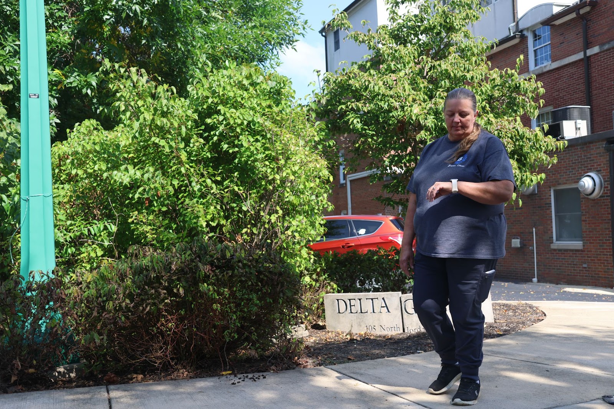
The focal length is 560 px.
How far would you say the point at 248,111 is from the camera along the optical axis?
579cm

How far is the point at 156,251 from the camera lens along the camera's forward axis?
204 inches

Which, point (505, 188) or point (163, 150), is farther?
point (163, 150)

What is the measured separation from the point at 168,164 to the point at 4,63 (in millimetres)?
4956

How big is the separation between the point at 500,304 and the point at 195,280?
231 inches

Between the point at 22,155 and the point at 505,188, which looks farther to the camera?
the point at 22,155

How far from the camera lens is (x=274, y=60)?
1599 centimetres

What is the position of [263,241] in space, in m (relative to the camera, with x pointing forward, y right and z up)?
(5.95, -0.46, -0.39)

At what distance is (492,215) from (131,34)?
9.62 m

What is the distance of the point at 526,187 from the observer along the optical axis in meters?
9.01

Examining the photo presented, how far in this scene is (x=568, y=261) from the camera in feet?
48.2

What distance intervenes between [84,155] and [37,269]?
7.09 feet

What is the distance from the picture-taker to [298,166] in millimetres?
5895

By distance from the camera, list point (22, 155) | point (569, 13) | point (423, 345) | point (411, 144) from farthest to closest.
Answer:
point (569, 13), point (411, 144), point (423, 345), point (22, 155)

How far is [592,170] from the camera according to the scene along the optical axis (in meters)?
13.8

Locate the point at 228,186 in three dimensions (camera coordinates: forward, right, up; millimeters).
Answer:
(5961, -835, 189)

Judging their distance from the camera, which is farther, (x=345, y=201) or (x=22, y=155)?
(x=345, y=201)

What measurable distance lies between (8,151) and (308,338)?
11.4 ft

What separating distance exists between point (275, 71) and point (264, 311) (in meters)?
3.03

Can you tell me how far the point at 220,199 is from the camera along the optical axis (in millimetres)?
5832

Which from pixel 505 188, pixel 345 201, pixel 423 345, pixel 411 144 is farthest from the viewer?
pixel 345 201

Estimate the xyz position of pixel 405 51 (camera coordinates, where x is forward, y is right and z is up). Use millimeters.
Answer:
(9125, 1589, 2485)

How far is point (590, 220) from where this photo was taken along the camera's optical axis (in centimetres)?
1398
